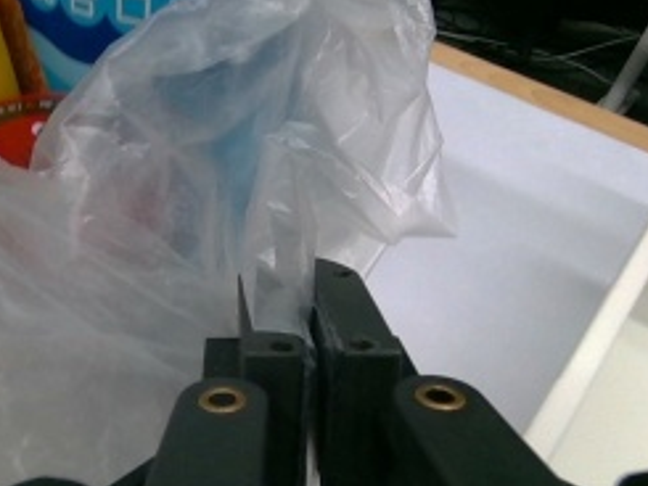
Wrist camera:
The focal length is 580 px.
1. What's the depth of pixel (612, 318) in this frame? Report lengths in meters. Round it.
I'd say 0.12m.
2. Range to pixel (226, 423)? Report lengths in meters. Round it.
It's 0.06m away.
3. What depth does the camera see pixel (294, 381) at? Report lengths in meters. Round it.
Maybe 0.07m.
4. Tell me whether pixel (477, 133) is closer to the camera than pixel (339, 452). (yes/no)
No
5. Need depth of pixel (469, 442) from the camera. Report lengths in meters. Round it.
Estimated at 0.06m.
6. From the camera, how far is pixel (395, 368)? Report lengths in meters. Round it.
Maybe 0.08m.
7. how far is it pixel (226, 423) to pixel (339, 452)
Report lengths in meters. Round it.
I'd say 0.02m.
